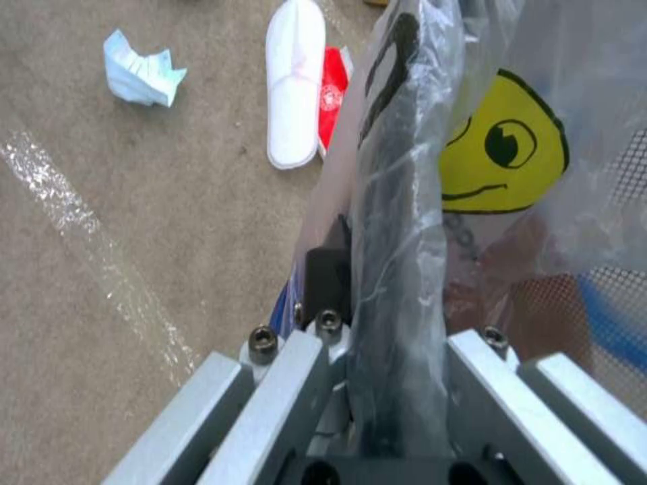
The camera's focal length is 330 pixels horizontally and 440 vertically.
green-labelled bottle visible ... No
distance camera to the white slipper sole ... 56 centimeters
